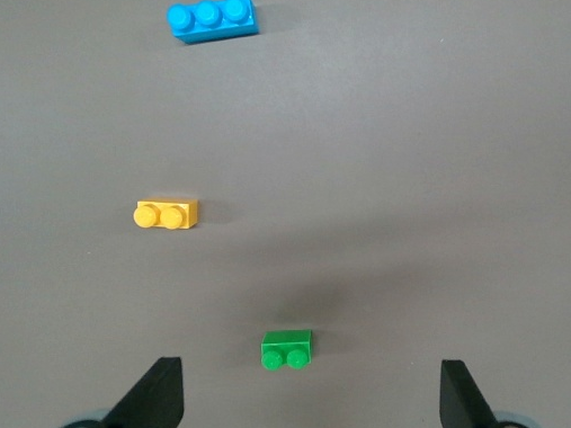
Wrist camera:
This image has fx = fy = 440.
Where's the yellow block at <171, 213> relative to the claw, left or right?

left

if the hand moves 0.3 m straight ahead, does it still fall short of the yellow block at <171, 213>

yep

